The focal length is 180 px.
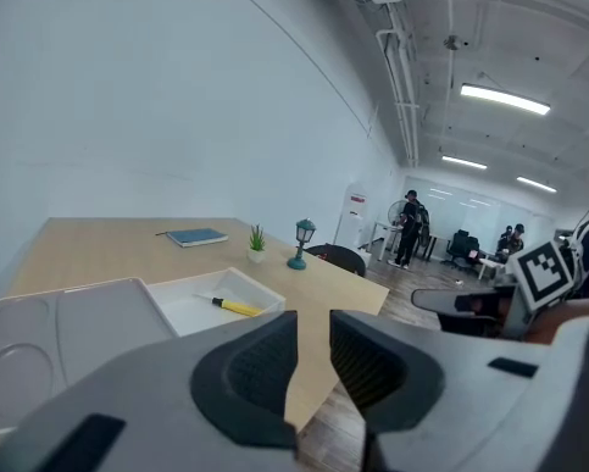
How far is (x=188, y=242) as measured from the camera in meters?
0.644

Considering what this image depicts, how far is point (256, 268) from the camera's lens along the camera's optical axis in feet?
2.047

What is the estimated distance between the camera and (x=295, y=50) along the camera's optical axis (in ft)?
3.392

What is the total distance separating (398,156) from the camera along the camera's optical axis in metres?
4.301

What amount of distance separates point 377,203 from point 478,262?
328.4cm

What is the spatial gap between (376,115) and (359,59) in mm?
1087

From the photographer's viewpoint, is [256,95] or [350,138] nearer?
[256,95]

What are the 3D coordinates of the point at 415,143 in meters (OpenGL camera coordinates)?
(2.679, 2.041, -3.276)

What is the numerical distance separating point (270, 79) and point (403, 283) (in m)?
3.103

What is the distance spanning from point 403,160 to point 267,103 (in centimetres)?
490.8

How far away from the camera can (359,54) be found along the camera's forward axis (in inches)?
63.73

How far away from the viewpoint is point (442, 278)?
3.055 meters

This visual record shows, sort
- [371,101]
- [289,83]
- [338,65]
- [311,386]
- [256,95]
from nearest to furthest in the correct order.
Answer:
[311,386]
[256,95]
[289,83]
[338,65]
[371,101]

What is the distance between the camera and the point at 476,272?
141.96 inches

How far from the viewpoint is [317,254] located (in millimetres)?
1509

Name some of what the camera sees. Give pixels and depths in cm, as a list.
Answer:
- screwdriver (238,307): 38.2 cm

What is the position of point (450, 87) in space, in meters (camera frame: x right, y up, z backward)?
(2.173, 2.065, -1.552)

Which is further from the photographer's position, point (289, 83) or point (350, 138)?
point (350, 138)
